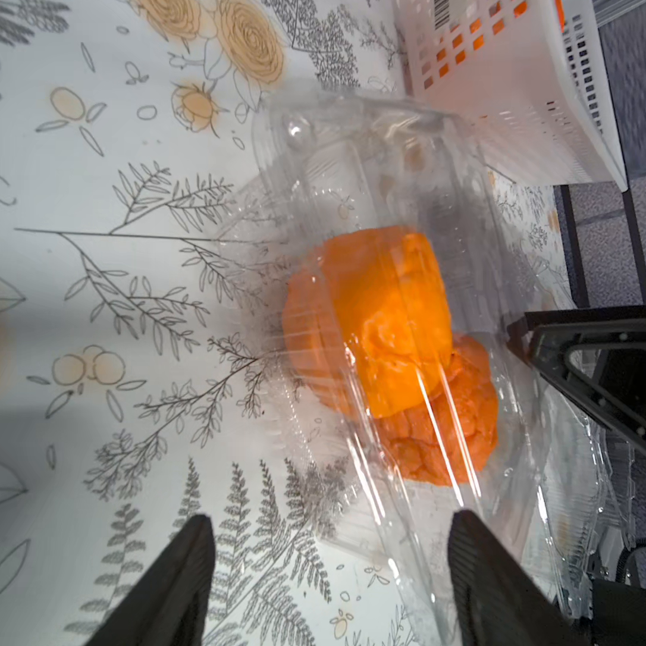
The end effector points straight at the white basket at column 497, row 69 after shifting 0.10m right and 0.10m up.
In the pointing direction, the distance still to close between the jaws and the white basket at column 497, row 69 is 0.20m.
